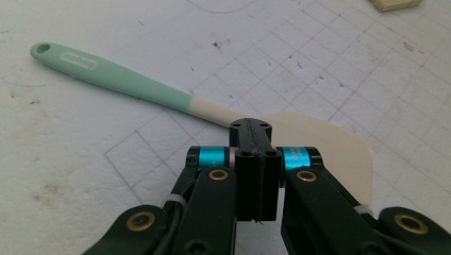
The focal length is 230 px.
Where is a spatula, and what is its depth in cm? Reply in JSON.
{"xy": [299, 130], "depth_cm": 13.3}
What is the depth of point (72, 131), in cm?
12.4
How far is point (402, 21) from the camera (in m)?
0.187
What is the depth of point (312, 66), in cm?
15.7
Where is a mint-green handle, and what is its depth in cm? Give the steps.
Pixel: (93, 69)
Endpoints: (30, 48), (191, 102)
Span in the image = sqrt((191 - 30)^2 + (102 - 48)^2) = 170 px
Real span ≈ 10.4 cm
Distance from the camera = focal length * real span / span in the image = 230 * 10.4 / 170 = 14.1 cm
